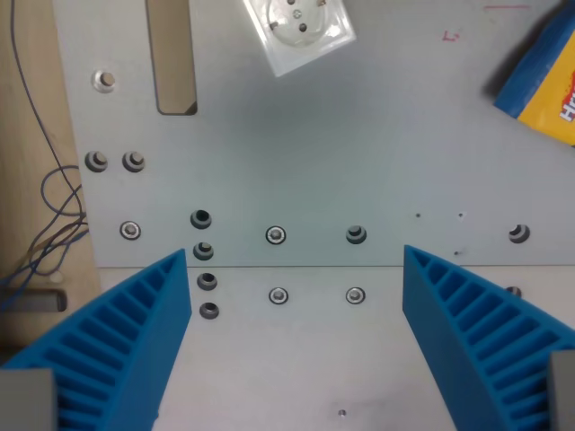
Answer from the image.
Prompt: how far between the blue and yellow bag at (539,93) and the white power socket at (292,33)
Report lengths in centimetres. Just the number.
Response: 18

